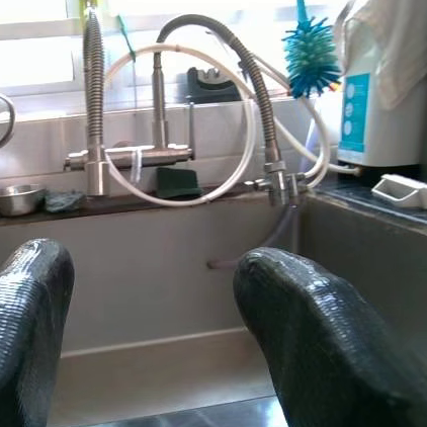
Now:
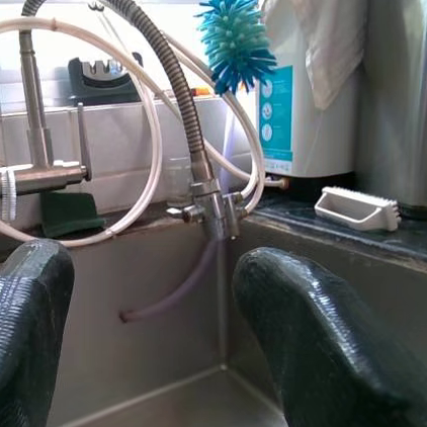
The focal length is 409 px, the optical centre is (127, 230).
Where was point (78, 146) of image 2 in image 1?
[188, 134]
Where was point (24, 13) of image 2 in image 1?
[158, 41]
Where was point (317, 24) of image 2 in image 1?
[389, 40]
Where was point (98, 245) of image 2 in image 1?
[195, 207]
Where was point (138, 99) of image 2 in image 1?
[239, 99]
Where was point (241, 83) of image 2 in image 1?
[313, 90]
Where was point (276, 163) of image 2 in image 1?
[352, 154]
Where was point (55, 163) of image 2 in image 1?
[169, 146]
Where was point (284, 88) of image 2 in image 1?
[363, 91]
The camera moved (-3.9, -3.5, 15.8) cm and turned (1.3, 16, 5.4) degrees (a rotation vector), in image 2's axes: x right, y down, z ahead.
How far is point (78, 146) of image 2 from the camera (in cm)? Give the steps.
In image 1: (188, 134)
Lens distortion: small
With the camera's turn undone = (188, 134) rotated by (-1.3, -16, -5.4) degrees = (64, 144)
Disparity in x = 64 - 78 = -14 px
Pixels from centre = 64 - 127 = -63 px
Depth = (focal length * move right - pixels from centre * move ahead) / disparity = (409 * (-3.9) - (-63) * 15.8) / (-14) = (-1595.1 - (-995.4)) / (-14) = -599.7 / (-14) = 42.8 cm
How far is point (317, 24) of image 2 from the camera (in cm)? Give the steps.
In image 1: (389, 40)
Lens distortion: small
With the camera's turn undone = (389, 40) rotated by (-1.3, -16, -5.4) degrees = (232, 57)
Disparity in x = 232 - 317 = -85 px
Pixels from centre = 232 - 127 = 105 px
Depth = (focal length * move right - pixels from centre * move ahead) / disparity = (409 * (-3.9) - 105 * 15.8) / (-85) = (-1595.1 - 1659) / (-85) = -3254.1 / (-85) = 38.3 cm
